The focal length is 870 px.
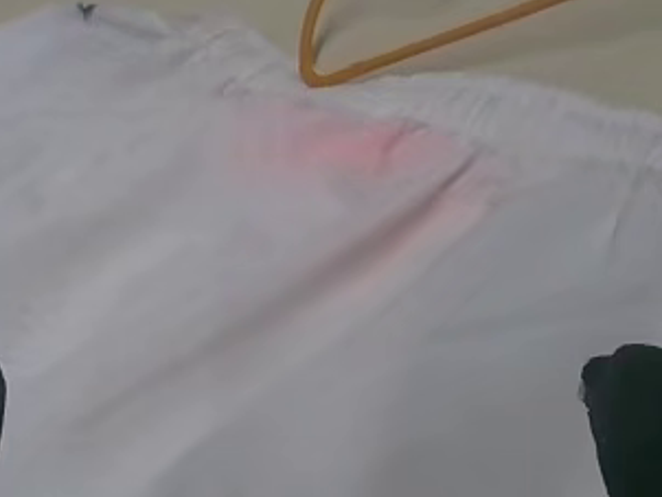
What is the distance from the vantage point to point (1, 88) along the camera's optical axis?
0.31 metres

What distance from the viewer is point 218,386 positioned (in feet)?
0.68

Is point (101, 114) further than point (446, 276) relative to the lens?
Yes

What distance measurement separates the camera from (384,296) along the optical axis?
218 millimetres

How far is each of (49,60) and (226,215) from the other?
0.12m

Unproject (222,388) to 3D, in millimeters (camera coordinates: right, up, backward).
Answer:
(-26, -34, -205)

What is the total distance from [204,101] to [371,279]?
0.327 ft

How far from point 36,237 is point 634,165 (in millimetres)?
169

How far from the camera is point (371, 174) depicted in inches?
9.78

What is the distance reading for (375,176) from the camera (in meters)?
0.25

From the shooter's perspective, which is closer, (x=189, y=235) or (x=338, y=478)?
(x=338, y=478)

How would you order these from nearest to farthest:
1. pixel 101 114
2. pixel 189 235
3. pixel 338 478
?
pixel 338 478 < pixel 189 235 < pixel 101 114

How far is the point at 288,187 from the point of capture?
0.822ft

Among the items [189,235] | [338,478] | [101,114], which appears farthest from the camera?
[101,114]

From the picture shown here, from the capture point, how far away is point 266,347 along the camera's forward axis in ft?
0.70

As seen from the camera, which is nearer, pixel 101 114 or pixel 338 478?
pixel 338 478

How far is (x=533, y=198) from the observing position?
0.24 m

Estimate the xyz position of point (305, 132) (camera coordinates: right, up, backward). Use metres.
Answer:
(-0.008, 0.035, -0.266)

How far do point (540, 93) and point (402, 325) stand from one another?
0.09 metres

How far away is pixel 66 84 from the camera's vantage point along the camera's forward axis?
30.7 centimetres

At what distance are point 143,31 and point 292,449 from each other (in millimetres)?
198

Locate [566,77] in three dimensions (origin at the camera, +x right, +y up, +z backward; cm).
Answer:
(7.1, 5.2, -27.9)

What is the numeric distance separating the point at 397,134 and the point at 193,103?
72 mm
